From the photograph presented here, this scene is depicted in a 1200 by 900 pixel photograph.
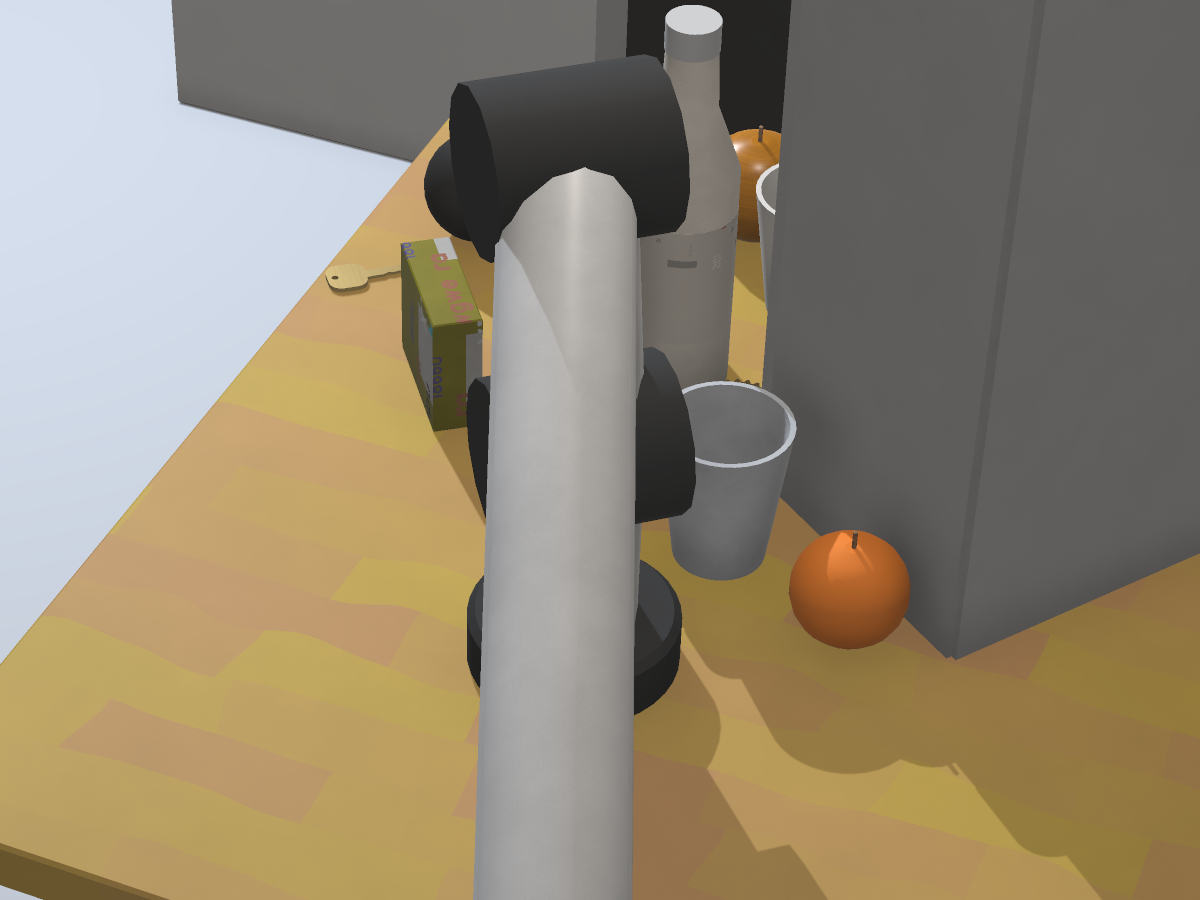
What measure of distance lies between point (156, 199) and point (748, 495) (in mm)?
2001

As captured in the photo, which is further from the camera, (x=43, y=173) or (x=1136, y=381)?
(x=43, y=173)

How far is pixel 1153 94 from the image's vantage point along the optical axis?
1418 millimetres

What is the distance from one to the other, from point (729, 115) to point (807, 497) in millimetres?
708

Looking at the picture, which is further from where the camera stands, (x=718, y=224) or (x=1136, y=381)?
(x=718, y=224)

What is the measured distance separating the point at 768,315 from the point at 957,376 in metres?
0.17

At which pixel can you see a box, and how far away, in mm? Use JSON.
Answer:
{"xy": [440, 330], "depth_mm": 1675}

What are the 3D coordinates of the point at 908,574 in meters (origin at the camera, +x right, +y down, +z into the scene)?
(0.158, 0.064, 1.593)

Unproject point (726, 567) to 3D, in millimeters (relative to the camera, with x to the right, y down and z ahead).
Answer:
(66, 61, 1622)

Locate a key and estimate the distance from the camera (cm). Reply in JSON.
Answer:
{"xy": [355, 276], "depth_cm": 182.5}

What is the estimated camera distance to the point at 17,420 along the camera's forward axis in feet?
10.38

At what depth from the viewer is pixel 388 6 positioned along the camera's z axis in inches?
134.96

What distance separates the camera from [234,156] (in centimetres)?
354.8

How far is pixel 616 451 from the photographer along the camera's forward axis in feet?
4.33

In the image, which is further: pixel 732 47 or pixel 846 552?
pixel 732 47

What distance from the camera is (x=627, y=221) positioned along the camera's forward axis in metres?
1.38

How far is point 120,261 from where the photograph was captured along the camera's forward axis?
338.4 centimetres

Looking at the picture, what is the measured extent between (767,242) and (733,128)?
0.56 metres

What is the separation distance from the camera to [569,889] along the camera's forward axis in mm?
1211
